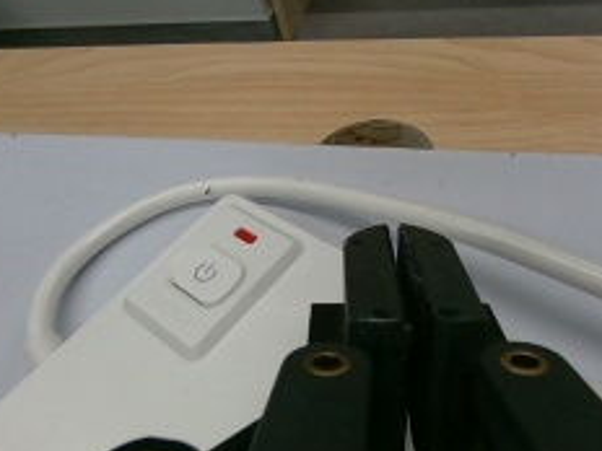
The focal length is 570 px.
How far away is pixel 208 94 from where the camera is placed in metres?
0.276

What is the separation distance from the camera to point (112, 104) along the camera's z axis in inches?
11.32

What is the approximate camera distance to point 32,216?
0.684 ft

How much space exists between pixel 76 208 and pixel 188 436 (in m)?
0.121

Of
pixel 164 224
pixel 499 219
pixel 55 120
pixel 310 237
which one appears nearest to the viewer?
pixel 310 237

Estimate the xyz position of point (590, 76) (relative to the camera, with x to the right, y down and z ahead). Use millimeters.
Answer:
(120, -62, 226)

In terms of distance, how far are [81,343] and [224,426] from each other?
47 mm

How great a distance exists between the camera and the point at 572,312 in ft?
0.446

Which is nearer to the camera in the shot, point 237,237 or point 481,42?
point 237,237

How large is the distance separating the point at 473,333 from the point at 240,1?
1420 mm

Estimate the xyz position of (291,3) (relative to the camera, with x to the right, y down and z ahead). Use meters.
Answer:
(-0.020, -0.558, 1.433)

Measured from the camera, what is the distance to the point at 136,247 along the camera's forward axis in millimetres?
185

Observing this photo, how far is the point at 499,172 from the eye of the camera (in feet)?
0.570

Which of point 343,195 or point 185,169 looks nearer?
point 343,195

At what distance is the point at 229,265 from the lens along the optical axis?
136 mm

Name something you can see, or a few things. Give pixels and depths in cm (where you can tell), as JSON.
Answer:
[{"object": "round grommet", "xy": [374, 130], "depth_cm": 23.3}, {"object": "power button", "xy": [208, 276], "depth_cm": 13.6}, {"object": "red light", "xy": [245, 237], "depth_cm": 14.3}, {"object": "white cable", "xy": [520, 247]}]

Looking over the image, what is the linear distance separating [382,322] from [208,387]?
0.055m

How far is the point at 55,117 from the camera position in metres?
0.290
